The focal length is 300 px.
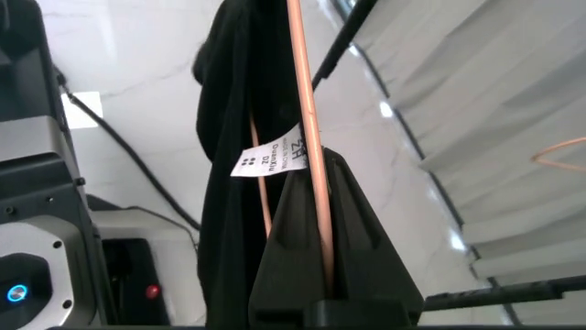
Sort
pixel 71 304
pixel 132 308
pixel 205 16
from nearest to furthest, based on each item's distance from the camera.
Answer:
1. pixel 71 304
2. pixel 132 308
3. pixel 205 16

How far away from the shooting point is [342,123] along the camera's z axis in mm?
1509

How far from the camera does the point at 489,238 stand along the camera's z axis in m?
1.28

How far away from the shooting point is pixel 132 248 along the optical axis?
71.3 cm

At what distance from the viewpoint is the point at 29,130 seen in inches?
12.65

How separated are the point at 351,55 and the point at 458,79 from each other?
65.1cm

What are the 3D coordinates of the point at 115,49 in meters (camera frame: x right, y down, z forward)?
(-0.723, -0.476, 1.216)

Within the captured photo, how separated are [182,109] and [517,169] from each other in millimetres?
1411

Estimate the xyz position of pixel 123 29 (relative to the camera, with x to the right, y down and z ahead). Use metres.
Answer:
(-0.724, -0.581, 1.270)

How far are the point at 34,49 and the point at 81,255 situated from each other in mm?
265

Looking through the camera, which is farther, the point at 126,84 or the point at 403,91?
the point at 403,91

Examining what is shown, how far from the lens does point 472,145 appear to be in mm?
1342

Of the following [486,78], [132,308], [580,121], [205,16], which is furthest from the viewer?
[205,16]

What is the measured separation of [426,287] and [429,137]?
73.0 centimetres

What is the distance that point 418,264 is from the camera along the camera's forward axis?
1.28 meters

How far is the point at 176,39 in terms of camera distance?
1351 millimetres

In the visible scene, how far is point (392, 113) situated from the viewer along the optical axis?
1.66 meters

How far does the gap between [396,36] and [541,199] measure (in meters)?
1.02

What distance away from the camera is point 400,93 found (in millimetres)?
1583

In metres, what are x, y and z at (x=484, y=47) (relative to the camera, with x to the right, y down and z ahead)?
(0.812, -0.489, 1.227)

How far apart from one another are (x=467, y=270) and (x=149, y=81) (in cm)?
163.1

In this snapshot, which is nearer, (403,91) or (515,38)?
(515,38)

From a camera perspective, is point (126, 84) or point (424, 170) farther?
point (424, 170)
